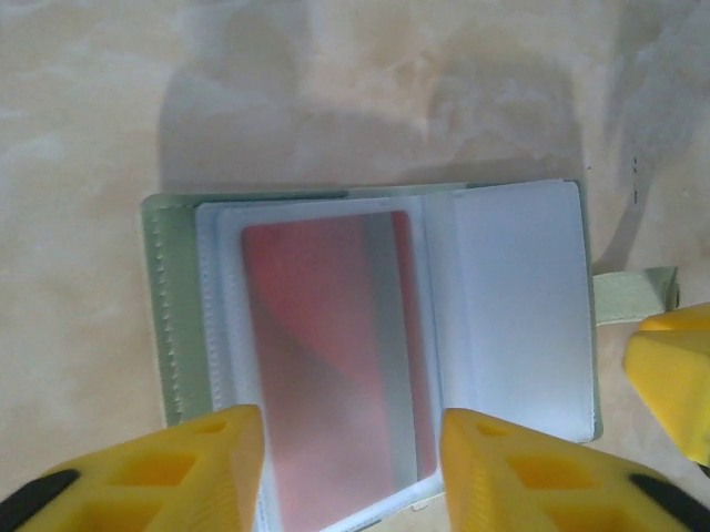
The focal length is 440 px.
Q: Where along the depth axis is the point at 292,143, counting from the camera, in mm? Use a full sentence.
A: The point at 292,143 has a depth from the camera of 127 millimeters.
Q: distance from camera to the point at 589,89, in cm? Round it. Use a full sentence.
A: The distance between the lens and the point at 589,89 is 18 centimeters.
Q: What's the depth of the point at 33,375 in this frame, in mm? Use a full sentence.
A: The estimated depth of the point at 33,375 from the camera is 101 millimeters.
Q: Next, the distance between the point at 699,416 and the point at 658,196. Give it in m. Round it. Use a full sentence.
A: The direct distance between the point at 699,416 and the point at 658,196 works out to 0.13 meters.
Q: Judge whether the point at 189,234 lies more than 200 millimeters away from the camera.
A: no
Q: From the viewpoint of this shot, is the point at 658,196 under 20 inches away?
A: yes
